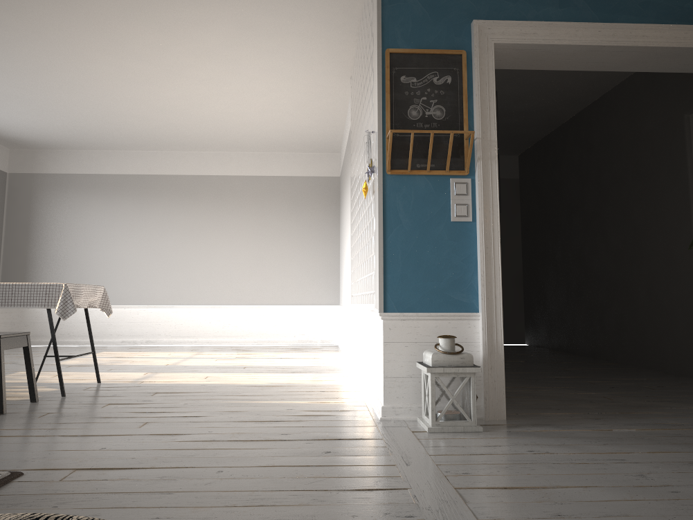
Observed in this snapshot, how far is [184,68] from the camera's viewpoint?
610cm

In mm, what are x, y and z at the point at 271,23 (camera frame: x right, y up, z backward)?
(-640, 2006, -5072)

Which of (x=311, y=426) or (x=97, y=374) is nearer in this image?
(x=311, y=426)

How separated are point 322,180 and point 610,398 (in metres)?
6.20

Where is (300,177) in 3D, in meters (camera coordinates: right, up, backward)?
(-0.73, 1.30, -9.63)

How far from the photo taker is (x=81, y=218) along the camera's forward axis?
30.9 feet

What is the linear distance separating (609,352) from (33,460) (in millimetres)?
6016

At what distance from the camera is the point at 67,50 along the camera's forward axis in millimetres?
5637

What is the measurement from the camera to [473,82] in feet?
11.9

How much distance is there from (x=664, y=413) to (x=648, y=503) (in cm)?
186

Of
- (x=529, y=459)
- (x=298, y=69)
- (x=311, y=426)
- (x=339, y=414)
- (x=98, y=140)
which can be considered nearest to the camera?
(x=529, y=459)

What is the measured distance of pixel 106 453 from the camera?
9.00 ft

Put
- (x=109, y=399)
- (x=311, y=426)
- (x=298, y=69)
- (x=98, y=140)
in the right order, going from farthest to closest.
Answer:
(x=98, y=140), (x=298, y=69), (x=109, y=399), (x=311, y=426)

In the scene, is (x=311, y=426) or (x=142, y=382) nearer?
(x=311, y=426)

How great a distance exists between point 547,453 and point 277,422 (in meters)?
1.45

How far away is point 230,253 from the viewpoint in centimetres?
949

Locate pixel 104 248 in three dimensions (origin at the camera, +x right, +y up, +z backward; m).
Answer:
(-3.72, 0.18, -9.40)

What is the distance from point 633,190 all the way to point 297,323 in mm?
5174

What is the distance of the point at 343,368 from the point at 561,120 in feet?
14.4

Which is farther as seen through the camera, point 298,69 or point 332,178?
point 332,178

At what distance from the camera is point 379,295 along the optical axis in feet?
11.6

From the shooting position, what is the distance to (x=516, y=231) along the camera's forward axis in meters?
9.75

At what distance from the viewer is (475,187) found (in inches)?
142
